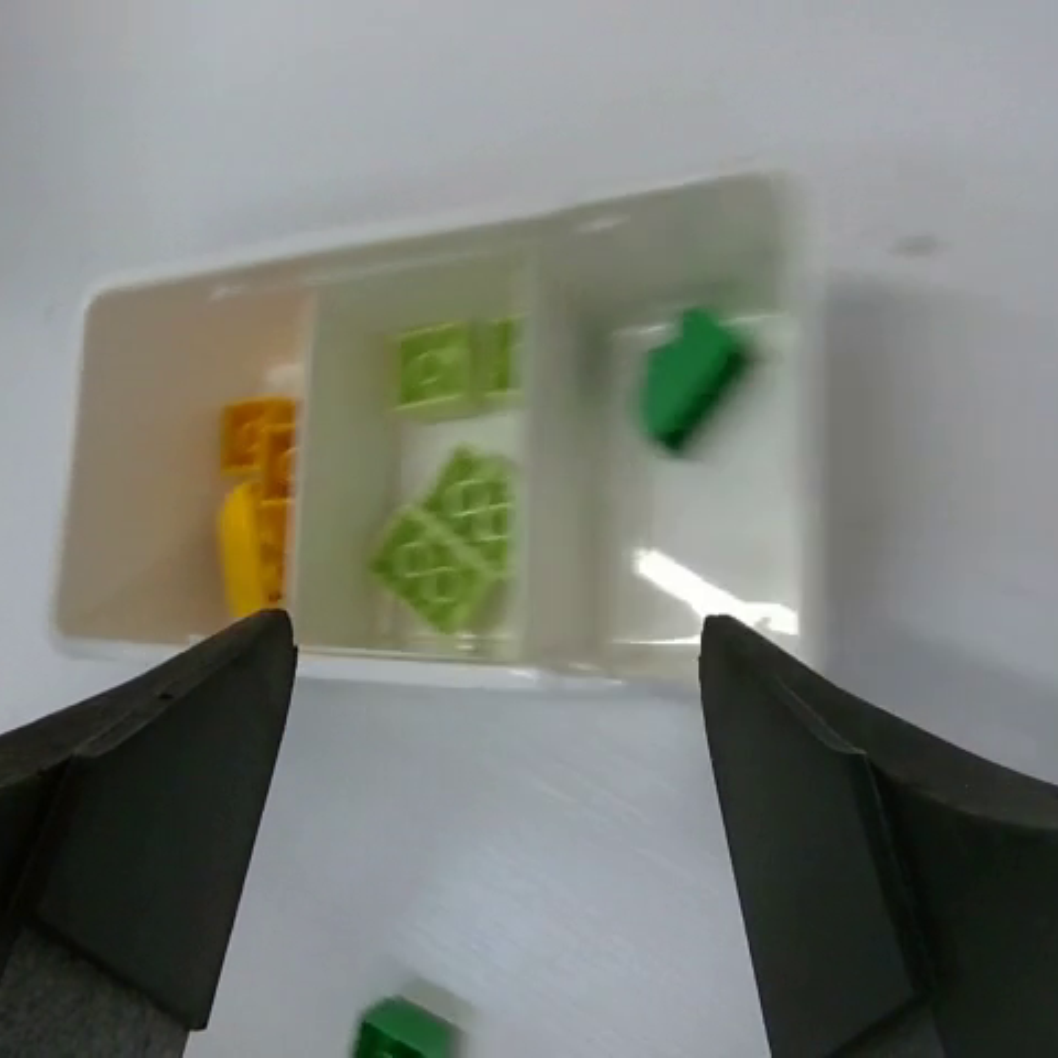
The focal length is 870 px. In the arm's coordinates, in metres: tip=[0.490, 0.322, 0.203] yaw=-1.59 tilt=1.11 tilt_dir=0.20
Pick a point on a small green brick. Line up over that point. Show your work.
Small green brick: at (397, 1026)
Spot straight below the gripper: (717, 664)
Offset right in the picture ~ -0.122 m
Offset up in the picture ~ -0.134 m
Picture right, in the arm's axes = (cos(yaw), sin(yaw)) = (cos(-1.59), sin(-1.59)) = (-0.019, -1.000)
Picture up, in the arm's axes = (-sin(yaw), cos(yaw)) = (1.000, -0.019)
Move = offset right * picture right + offset up * picture up = -0.122 * (-0.019, -1.000) + (-0.134) * (1.000, -0.019) = (-0.132, 0.125) m
Target = tip + move = (0.490, 0.322) + (-0.132, 0.125) = (0.358, 0.447) m
Distance to move = sqrt((-0.132)**2 + 0.125**2) = 0.182 m
Lined up already (within 0.02 m)? 0.182 >= 0.02, so no
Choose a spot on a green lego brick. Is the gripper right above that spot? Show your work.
Green lego brick: at (691, 373)
Spot straight below the gripper: (717, 664)
Offset right in the picture ~ 0.003 m
Offset up in the picture ~ 0.095 m
Picture right, in the arm's axes = (cos(yaw), sin(yaw)) = (cos(-1.59), sin(-1.59)) = (-0.019, -1.000)
Picture up, in the arm's axes = (-sin(yaw), cos(yaw)) = (1.000, -0.019)
Move = offset right * picture right + offset up * picture up = 0.003 * (-0.019, -1.000) + 0.095 * (1.000, -0.019) = (0.095, -0.005) m
Target = tip + move = (0.490, 0.322) + (0.095, -0.005) = (0.585, 0.317) m
Distance to move = sqrt(0.095**2 + (-0.005)**2) = 0.095 m
Lined up (within 0.02 m)? 0.095 >= 0.02, so no
